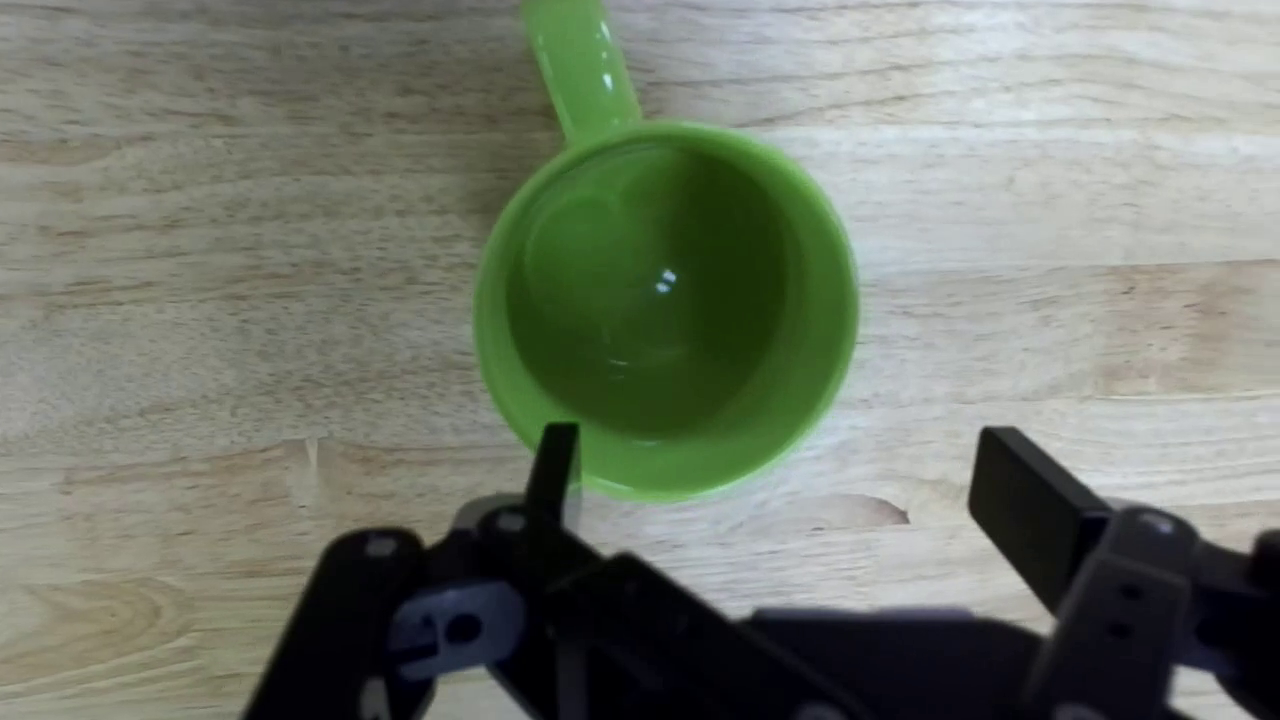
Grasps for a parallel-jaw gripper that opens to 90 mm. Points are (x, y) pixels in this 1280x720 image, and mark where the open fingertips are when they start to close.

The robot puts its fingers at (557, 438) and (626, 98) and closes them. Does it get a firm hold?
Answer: Yes

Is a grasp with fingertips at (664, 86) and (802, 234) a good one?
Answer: No

